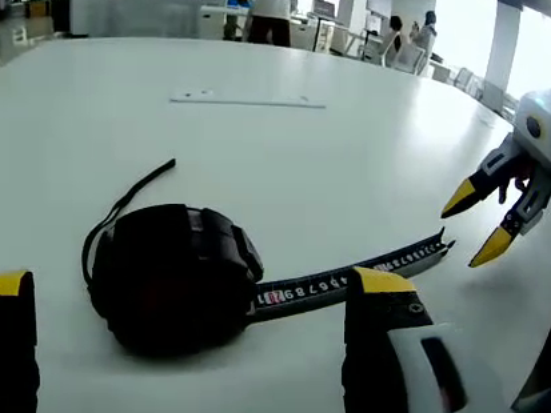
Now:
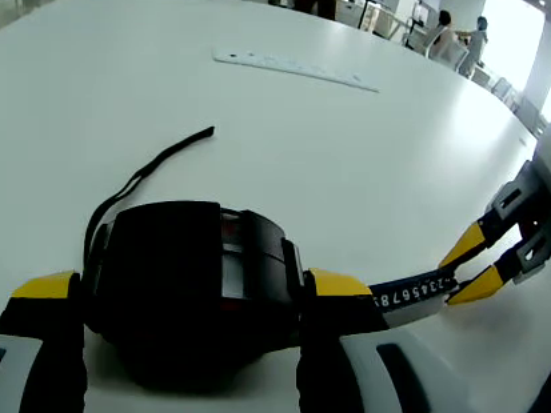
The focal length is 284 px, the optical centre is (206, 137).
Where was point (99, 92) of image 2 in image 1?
[74, 140]
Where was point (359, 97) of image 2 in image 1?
[312, 116]
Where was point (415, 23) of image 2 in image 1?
[369, 33]
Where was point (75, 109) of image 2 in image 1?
[55, 157]
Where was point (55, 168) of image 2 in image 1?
[44, 209]
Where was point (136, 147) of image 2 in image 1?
[113, 184]
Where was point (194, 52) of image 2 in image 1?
[155, 95]
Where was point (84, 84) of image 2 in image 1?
[60, 134]
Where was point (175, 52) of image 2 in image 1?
[138, 97]
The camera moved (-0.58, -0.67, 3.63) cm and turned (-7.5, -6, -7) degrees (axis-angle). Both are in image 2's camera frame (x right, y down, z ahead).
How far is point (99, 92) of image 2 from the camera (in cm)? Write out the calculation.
Same point in image 1: (74, 140)
Lens distortion: too large to triangulate
Depth: about 28.9 cm
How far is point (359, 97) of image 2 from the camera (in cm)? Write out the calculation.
Same point in image 1: (312, 116)
Lens distortion: too large to triangulate
Depth: about 38.6 cm
